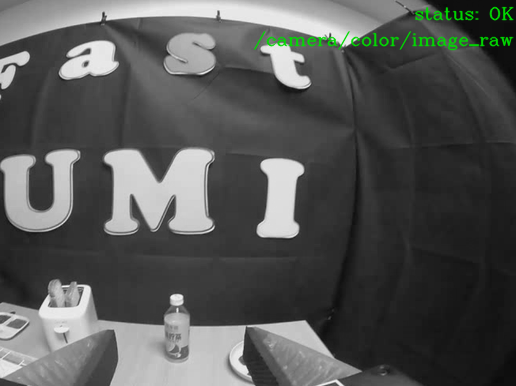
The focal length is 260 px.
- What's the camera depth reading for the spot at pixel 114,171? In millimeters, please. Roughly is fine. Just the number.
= 716
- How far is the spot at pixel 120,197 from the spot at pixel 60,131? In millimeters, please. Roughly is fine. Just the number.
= 349
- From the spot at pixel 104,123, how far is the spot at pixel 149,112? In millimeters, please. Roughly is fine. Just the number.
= 158
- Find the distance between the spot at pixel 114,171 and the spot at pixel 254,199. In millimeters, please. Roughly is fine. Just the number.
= 465
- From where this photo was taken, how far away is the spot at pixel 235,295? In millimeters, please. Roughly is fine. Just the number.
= 826
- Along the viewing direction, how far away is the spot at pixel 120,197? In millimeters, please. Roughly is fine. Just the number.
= 717
